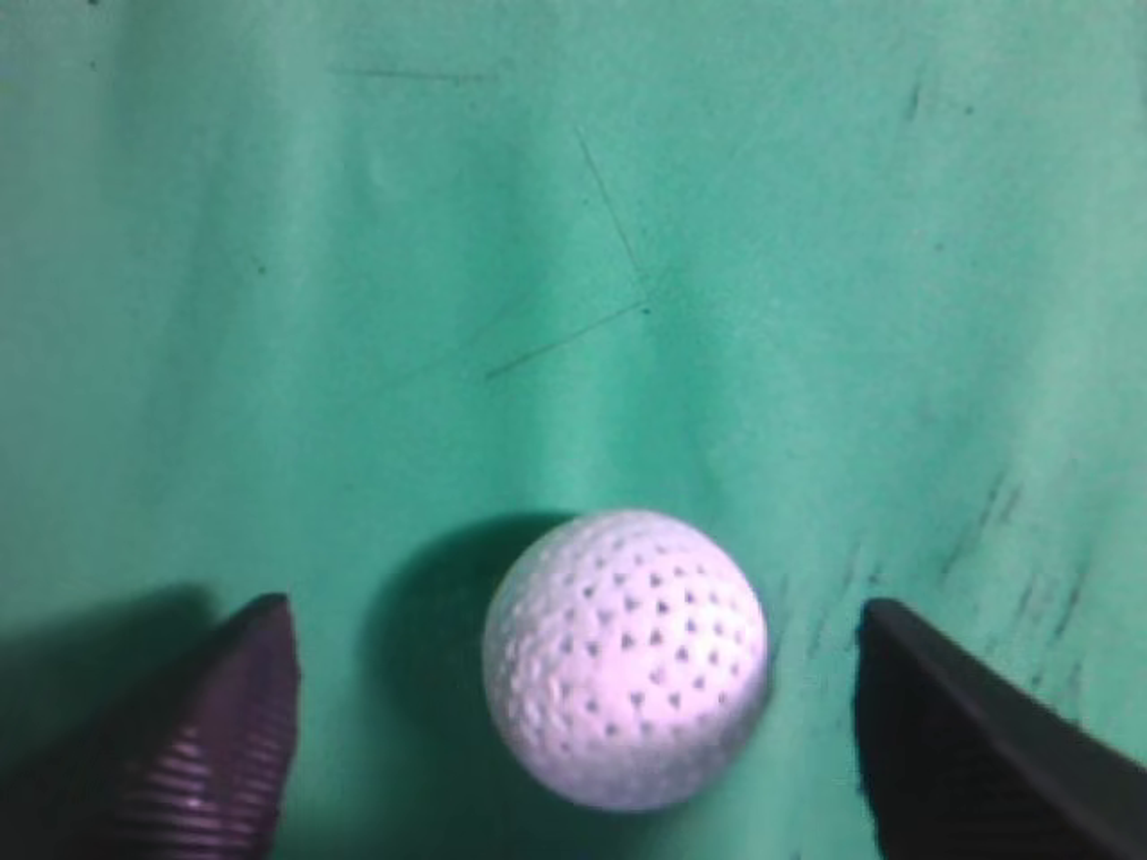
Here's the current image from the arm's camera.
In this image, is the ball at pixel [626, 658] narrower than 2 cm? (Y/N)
N
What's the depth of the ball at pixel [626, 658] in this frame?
about 11.1 cm
